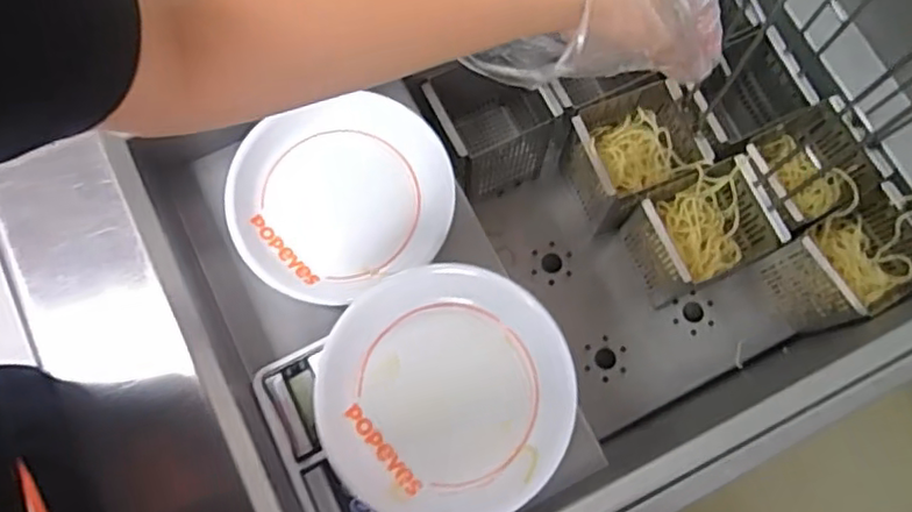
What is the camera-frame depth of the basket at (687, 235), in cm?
67.4
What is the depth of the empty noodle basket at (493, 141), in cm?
70.9
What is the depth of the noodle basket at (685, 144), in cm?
68.9
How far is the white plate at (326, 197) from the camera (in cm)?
56.5
